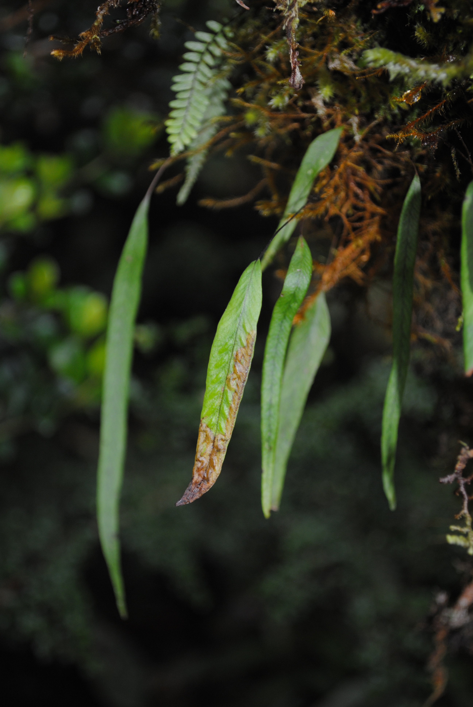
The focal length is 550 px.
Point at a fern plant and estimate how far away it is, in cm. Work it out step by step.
Position in the image: (198, 100)
Edge pixels: (179, 204), (211, 20)
Size in the image = sqrt((211 - 179)^2 + (204 - 20)^2) = 187 px
Real size ≈ 3.4 cm
Distance = focal length * real size / size in the image = 550 * 3.4 / 187 = 10.0 cm
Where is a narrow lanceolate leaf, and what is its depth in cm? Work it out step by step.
Position in the image: (118, 395)
Edge pixels: (121, 614), (150, 190)
Size in the image = sqrt((150 - 121)^2 + (614 - 190)^2) = 425 px
Real size ≈ 8.3 cm
Distance = focal length * real size / size in the image = 550 * 8.3 / 425 = 10.7 cm
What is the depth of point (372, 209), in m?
0.11
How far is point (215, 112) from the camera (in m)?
0.11
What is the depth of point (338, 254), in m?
0.11
